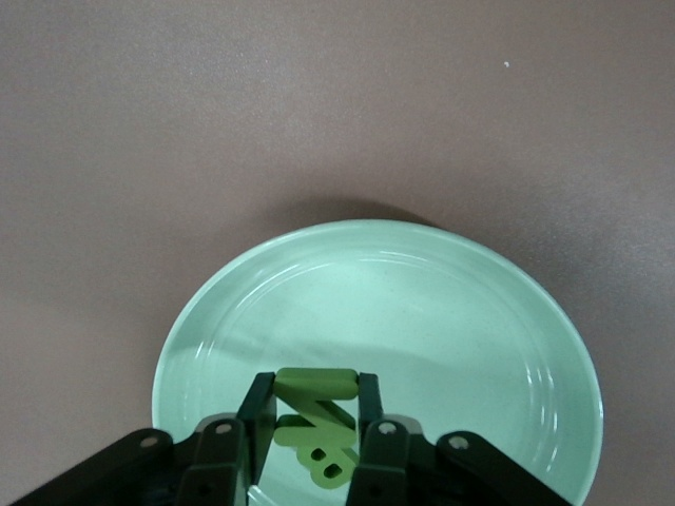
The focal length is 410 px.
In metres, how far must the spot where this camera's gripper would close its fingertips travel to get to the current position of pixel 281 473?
0.077

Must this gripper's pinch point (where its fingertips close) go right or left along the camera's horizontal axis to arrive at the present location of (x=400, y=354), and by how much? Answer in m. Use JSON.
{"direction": "right", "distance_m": 0.039}

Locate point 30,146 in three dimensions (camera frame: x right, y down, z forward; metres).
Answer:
(-0.144, -0.052, 0.188)

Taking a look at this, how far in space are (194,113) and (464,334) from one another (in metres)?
0.158

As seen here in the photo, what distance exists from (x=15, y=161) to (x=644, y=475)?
0.347 metres

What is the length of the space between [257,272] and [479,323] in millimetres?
102

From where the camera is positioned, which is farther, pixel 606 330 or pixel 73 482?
pixel 606 330

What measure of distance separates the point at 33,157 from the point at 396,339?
190mm

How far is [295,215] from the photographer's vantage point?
0.187 m

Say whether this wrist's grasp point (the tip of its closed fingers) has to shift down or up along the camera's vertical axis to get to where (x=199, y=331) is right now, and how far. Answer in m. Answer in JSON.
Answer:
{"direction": "up", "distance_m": 0.029}

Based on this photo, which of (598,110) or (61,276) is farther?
(61,276)

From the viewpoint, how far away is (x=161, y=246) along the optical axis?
0.641 ft

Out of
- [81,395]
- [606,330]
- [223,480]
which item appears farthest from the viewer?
[81,395]

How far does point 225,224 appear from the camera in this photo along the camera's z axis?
19.1cm

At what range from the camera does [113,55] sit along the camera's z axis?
17.6 cm

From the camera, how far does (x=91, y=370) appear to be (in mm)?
215

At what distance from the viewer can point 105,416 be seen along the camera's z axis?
222 mm

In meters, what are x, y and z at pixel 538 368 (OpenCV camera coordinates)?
(0.090, 0.051, 0.186)

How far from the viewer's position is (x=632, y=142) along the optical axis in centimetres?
17.0

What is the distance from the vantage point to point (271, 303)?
0.190 meters

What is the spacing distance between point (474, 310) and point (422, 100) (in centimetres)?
9.5

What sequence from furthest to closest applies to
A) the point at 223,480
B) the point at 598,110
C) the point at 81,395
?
the point at 81,395 > the point at 598,110 > the point at 223,480

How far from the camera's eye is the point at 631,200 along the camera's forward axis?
0.176m

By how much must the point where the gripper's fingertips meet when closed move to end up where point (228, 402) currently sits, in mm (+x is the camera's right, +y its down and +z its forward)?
(-46, 11, 41)

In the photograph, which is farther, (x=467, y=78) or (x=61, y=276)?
(x=61, y=276)

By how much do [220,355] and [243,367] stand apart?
1.3 cm

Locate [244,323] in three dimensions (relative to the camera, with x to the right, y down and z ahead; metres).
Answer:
(-0.046, 0.031, 0.193)
